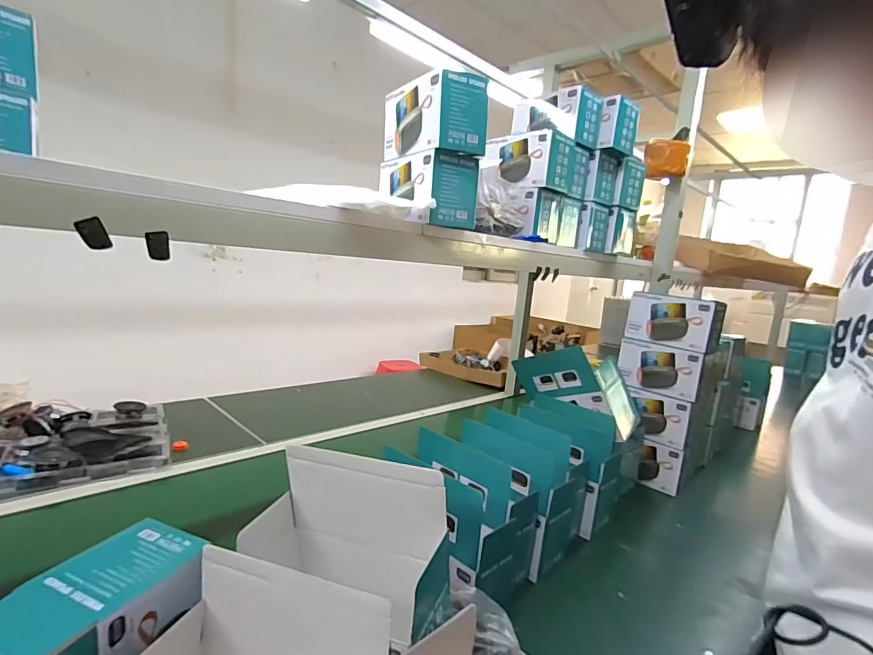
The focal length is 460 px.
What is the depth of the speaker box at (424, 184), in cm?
73.6
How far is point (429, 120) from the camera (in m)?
0.672
